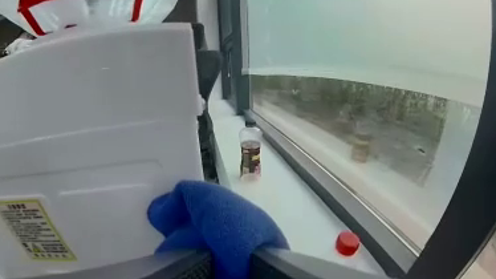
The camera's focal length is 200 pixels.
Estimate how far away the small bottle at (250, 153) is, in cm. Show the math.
Real size ≈ 20.7 cm
Edges: (250, 125), (250, 177)
Apparent size = 177 - 125 = 52 px
Depth = focal length × real size / apparent size = 200 × 20.7 / 52 = 79.6 cm
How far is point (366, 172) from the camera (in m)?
0.77
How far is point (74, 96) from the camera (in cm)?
9.2
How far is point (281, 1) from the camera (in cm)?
86.3
